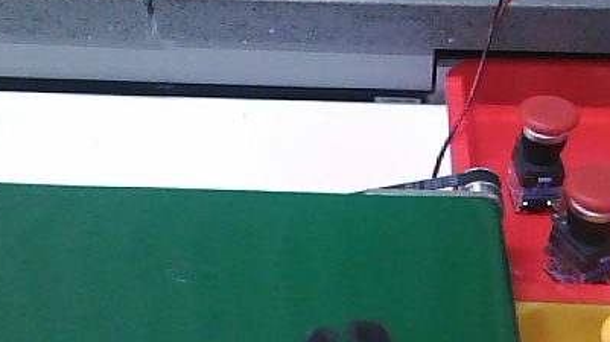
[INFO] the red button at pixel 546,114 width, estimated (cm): 3.5
